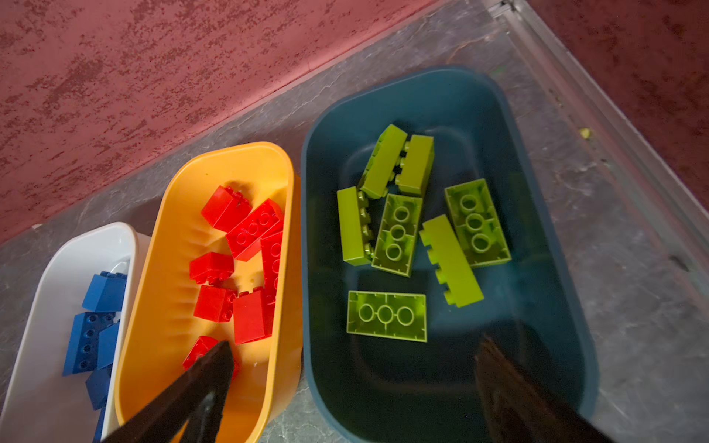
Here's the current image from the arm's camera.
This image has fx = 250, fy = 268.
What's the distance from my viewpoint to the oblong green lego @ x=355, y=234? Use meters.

~0.22 m

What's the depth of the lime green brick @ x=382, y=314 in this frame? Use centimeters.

~20 cm

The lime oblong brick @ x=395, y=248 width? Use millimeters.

~33 mm

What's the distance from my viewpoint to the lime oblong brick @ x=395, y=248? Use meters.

~0.22 m

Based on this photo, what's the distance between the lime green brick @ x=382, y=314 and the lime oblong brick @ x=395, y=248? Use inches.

~2 in

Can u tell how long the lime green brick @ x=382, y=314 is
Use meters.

~0.06 m

